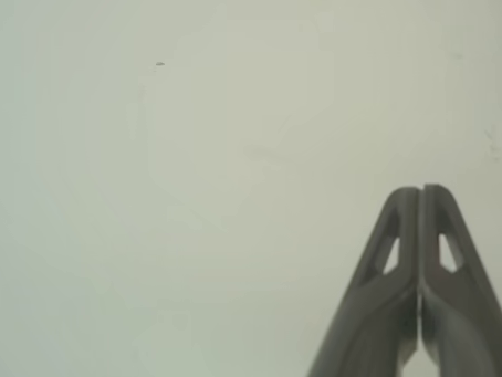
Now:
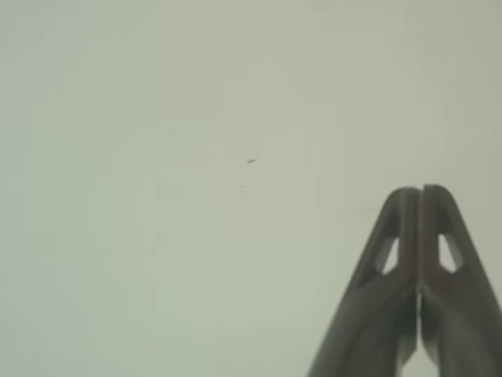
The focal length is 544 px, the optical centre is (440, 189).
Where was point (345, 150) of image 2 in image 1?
[259, 86]
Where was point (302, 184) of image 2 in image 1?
[202, 104]
